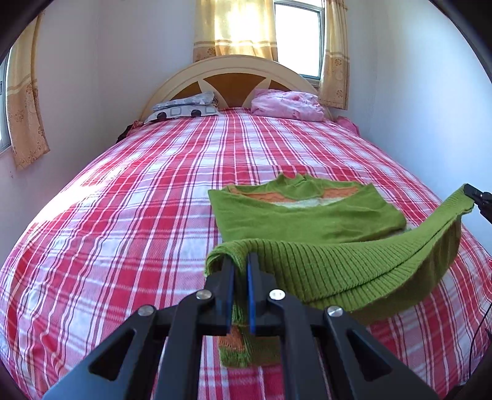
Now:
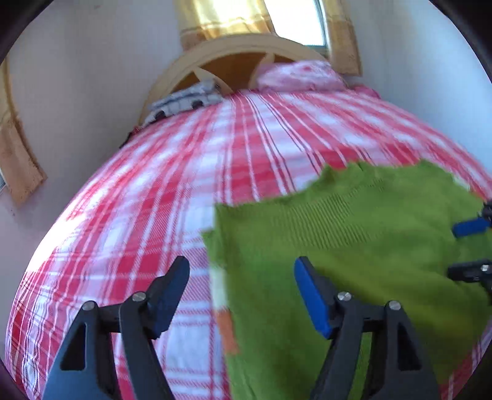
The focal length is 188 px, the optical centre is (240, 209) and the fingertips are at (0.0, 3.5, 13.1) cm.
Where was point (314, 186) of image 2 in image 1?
[271, 183]
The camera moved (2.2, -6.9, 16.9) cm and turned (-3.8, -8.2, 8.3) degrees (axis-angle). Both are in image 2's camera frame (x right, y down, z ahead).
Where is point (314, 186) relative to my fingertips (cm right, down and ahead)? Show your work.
In image 1: (271, 183)
Lens distortion: small
With the camera's turn undone = (271, 183) rotated by (3.8, 8.2, -8.3) degrees = (295, 163)
Parallax in y = 163 - 186 = -23 px
Pixels from centre = 163 - 209 = -46 px
Depth = (focal length * move down - pixels from centre * move ahead) / parallax = (188 * (-6.9) - (-46) * 16.9) / (-23) = (-1297.2 - (-777.4)) / (-23) = -519.8 / (-23) = 22.6 cm
Right of the camera ≈ 9.5 cm
Down from the camera ≈ -3.0 cm
From the fingertips = (right, down, depth) - fingertips = (9.5, -3.0, 22.6) - (0.0, 3.5, 13.1) = (9.5, -6.5, 9.5) cm
Between the fingers? no
